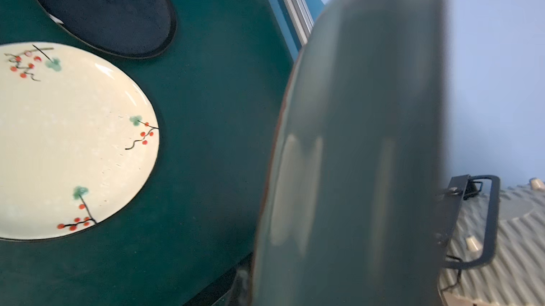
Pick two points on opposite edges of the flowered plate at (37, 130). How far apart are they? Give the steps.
Real span ≈ 19.3 cm
Opposite edges: (37, 42), (37, 239)
Apparent span = 239 - 42 = 197 px
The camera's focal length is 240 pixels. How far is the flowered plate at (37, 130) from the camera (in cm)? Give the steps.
Depth = focal length × real span / apparent span = 240 × 19.3 / 197 = 23.5 cm
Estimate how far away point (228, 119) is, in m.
0.41
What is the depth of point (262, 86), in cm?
47.7
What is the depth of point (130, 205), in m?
0.29
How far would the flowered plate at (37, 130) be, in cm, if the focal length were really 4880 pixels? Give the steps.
Depth = focal length × real span / apparent span = 4880 × 19.3 / 197 = 478.1 cm
